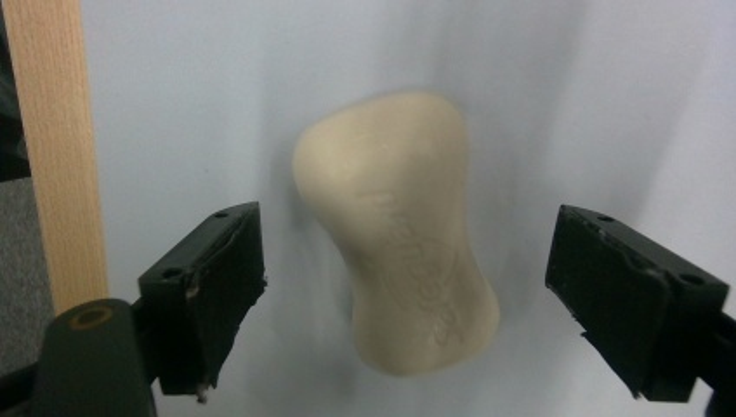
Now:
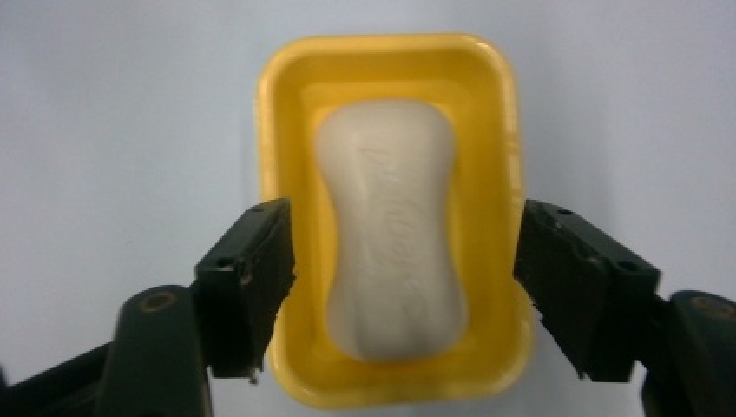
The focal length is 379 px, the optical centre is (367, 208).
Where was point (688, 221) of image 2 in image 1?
out of view
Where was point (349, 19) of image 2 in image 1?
out of view
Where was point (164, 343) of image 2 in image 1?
on the gripper
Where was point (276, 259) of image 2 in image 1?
on the gripper
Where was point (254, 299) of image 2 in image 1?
on the gripper
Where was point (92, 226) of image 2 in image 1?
out of view
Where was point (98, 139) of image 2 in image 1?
out of view
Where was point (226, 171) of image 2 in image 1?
out of view
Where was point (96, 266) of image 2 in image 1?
out of view
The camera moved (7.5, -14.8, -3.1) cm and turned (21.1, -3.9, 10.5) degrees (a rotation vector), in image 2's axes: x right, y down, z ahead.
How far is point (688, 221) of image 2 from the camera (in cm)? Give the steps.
Same point in image 1: out of view, so can't triangulate
Estimated depth: about 17.5 cm
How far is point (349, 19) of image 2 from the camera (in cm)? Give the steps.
Same point in image 1: out of view, so can't triangulate
Estimated depth: about 16.9 cm
